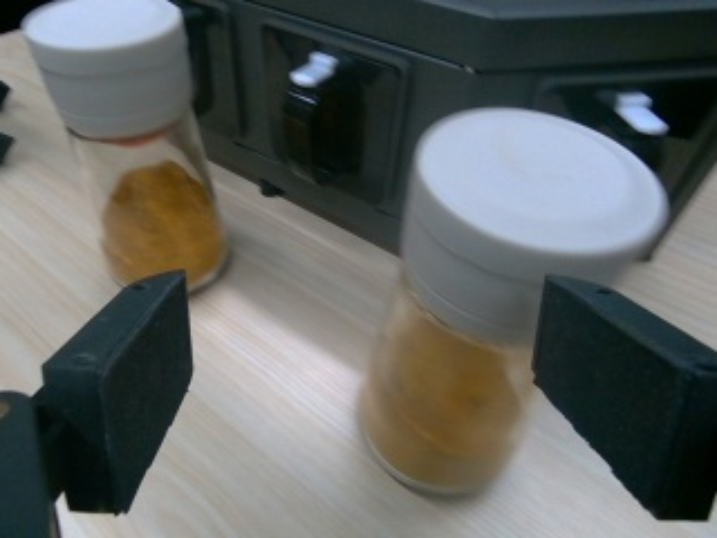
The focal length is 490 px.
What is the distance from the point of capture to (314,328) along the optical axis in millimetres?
246

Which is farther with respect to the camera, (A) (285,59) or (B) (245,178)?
(B) (245,178)

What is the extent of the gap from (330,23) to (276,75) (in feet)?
0.146

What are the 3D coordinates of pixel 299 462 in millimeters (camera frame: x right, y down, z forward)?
(-25, 79, 198)

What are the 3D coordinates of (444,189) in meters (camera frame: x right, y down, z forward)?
(0.022, -0.020, 0.126)

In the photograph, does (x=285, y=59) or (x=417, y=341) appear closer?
(x=417, y=341)

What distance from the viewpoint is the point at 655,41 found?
201mm

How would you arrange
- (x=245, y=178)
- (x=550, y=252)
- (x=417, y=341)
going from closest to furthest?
(x=550, y=252)
(x=417, y=341)
(x=245, y=178)

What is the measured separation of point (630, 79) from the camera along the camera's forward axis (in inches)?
8.18

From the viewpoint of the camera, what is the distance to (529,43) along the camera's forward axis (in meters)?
0.188

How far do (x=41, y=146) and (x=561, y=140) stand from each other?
34.3 centimetres

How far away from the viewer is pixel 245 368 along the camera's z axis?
22.6 cm

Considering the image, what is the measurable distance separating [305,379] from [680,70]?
207 millimetres

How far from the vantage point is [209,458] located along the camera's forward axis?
0.640ft

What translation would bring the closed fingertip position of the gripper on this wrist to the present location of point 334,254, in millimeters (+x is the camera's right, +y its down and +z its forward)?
(-13, -15, 172)

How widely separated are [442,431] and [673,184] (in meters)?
0.188

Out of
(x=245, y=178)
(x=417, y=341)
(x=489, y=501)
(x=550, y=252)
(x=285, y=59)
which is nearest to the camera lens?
(x=550, y=252)

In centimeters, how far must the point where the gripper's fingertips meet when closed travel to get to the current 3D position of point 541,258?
4.4

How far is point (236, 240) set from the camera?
28.5 centimetres

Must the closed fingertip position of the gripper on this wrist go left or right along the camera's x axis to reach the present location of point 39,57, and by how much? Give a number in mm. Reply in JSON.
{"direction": "left", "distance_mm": 110}

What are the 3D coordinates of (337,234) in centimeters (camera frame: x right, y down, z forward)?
(-1.3, -2.1, 29.7)

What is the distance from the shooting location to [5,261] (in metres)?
0.255

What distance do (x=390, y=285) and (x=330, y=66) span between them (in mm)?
118

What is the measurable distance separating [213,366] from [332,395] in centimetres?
5.7

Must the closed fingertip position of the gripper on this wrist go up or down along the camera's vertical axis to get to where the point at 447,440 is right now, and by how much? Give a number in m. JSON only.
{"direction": "down", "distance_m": 0.053}

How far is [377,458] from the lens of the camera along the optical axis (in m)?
0.198
